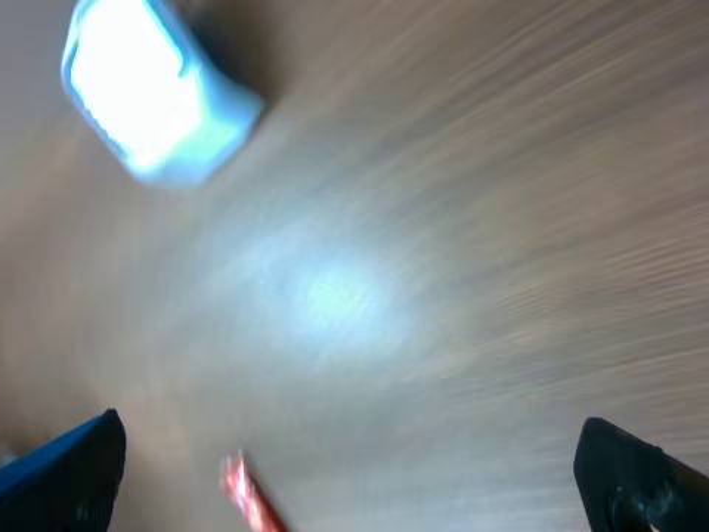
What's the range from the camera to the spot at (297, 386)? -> roughly 15.6 in
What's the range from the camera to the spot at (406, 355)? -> roughly 13.4 in
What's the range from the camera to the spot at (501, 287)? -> roughly 11.9 in
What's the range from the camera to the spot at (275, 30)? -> roughly 14.3 in
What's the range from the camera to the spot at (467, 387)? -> roughly 12.7 in
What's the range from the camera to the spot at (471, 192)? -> roughly 12.0 in
